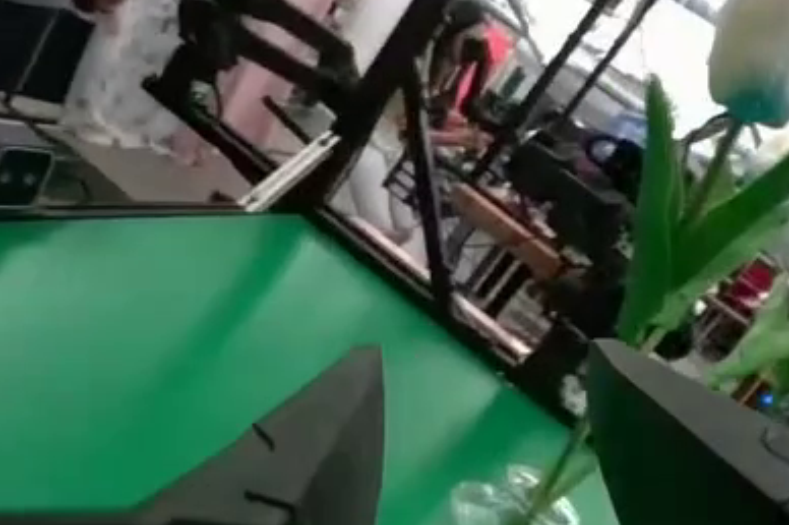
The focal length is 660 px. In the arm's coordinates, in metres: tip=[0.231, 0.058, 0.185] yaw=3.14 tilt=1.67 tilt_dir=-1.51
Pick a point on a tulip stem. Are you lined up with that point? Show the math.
Tulip stem: pixel (696, 204)
Where the gripper would land, going straight down: below the image
Error right in the image ≈ 0.062 m
Error up in the image ≈ 0.118 m
Image right, in the arm's axes = (cos(yaw), sin(yaw)) = (cos(3.14), sin(3.14)) = (-1.000, 0.002)
Image up, in the arm's axes = (-sin(yaw), cos(yaw)) = (-0.002, -1.000)
Move = error right * image right + error up * image up = 0.062 * (-1.000, 0.002) + 0.118 * (-0.002, -1.000) = (-0.062, -0.118) m
New position = tip + move = (0.231, 0.058) + (-0.062, -0.118) = (0.169, -0.060) m
Length of the move = sqrt((-0.062)^2 + (-0.118)^2) = 0.133 m
Lined up (within 0.02 m)? 0.133 >= 0.02, so no
